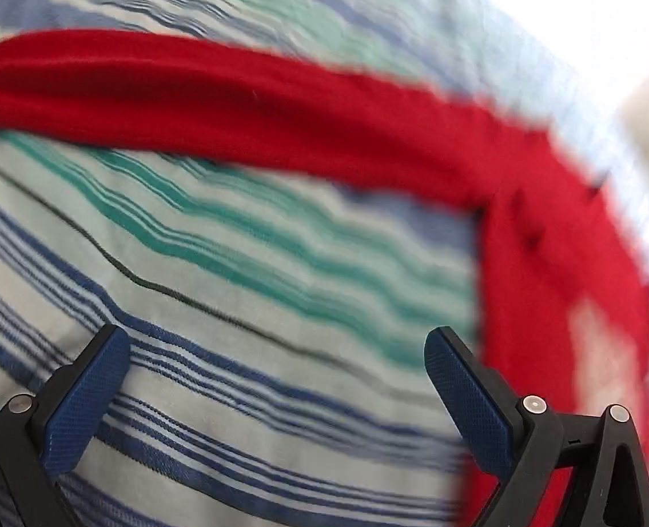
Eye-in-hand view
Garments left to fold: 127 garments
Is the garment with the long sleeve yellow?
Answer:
No, the garment with the long sleeve is red.
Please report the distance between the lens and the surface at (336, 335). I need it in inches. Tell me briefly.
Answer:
Close to 5.3 inches.
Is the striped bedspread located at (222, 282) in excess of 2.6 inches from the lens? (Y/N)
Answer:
Y
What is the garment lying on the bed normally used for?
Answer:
It is normally worn on the upper body.
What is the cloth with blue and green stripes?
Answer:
A bedsheet or bedspread
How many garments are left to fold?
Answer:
There are 127 garments left to fold.
